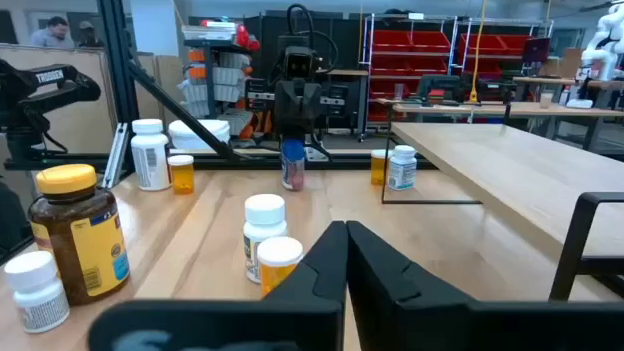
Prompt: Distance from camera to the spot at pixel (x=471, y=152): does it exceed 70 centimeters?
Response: No.

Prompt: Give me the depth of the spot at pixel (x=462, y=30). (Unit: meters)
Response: Approximately 4.187 meters.

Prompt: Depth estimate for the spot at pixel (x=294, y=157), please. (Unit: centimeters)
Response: About 60.8 centimeters from the camera.

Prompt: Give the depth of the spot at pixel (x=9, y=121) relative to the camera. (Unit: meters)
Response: It's about 0.667 meters away.

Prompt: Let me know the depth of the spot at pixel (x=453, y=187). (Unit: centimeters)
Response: The depth is 66.7 centimeters.

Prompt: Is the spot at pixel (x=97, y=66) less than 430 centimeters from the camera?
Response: Yes.

